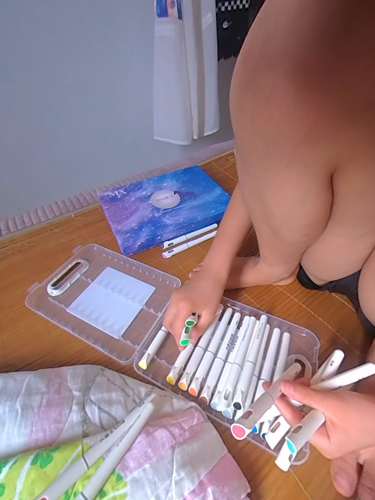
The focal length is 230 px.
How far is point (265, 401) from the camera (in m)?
0.225
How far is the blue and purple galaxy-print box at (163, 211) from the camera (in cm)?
51.1
